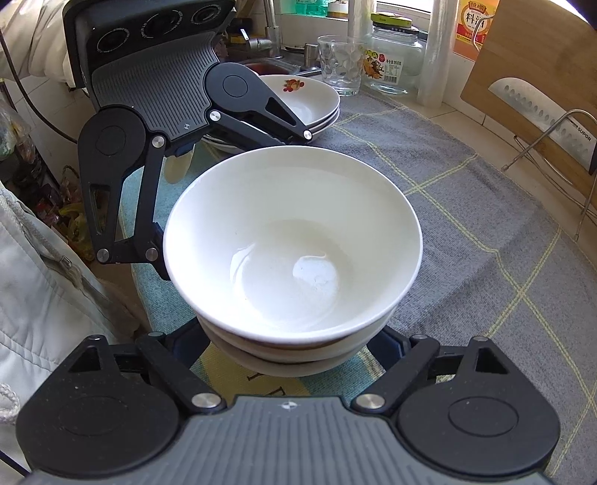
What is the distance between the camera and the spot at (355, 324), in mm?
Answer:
82
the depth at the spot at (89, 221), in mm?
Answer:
119
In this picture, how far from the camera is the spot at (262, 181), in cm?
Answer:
14.0
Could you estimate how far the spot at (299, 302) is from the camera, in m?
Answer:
0.133
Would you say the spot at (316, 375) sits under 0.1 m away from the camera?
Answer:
No.
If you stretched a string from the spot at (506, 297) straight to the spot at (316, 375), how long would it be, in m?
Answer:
0.177
